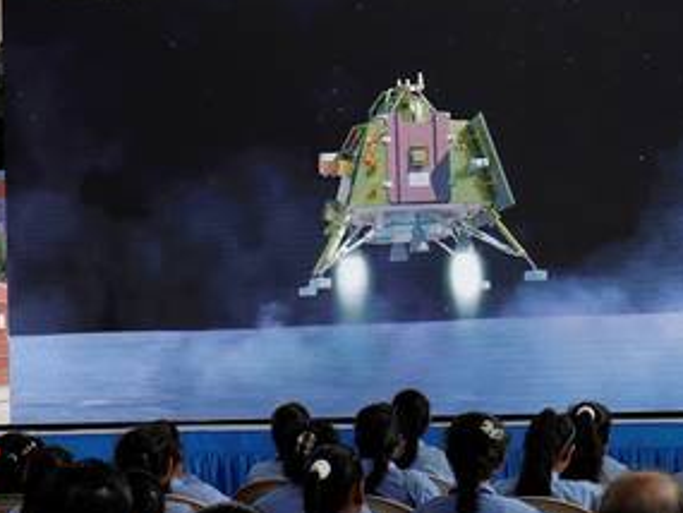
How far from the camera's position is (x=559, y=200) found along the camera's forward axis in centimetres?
942

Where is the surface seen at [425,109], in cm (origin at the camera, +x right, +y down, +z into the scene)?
(51, -89, 974)

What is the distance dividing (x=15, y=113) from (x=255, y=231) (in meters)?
1.87

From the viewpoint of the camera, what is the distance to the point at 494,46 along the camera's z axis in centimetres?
959

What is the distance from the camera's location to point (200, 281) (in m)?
10.3

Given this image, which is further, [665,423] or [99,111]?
[99,111]

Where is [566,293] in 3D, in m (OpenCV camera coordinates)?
(1.32, 0.22, 9.44)

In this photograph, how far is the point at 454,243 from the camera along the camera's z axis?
971 cm

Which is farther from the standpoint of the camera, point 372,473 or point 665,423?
point 665,423

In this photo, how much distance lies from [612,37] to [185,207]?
9.57 feet

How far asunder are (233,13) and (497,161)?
1979 mm

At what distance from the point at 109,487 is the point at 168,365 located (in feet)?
24.6

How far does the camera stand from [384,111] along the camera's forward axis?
9.82 metres

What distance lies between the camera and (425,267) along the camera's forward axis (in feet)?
32.1

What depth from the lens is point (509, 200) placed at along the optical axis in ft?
31.3

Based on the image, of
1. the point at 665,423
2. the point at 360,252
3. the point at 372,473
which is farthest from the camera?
the point at 360,252

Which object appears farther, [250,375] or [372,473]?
[250,375]

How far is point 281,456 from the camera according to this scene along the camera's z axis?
608 centimetres

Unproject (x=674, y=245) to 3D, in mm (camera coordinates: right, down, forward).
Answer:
(1892, -62, 9125)

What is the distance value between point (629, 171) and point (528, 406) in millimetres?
1542

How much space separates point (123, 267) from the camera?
10.5m

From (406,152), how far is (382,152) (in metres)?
0.15

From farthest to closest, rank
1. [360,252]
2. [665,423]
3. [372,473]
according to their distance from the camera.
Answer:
[360,252] > [665,423] > [372,473]
